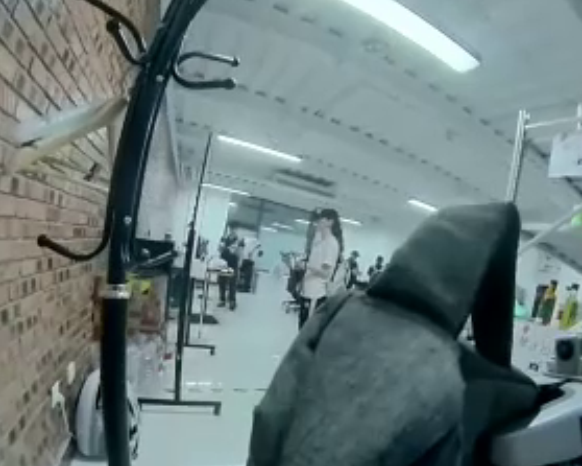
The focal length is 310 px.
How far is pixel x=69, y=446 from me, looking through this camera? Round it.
Around 46 inches.
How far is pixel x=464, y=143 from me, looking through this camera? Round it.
Around 139 inches.
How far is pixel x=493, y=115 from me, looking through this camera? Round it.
Around 110 inches.
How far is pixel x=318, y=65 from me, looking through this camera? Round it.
Around 120 inches.
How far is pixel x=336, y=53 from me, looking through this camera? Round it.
Around 102 inches.
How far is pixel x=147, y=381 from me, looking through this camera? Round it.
Around 75 inches.
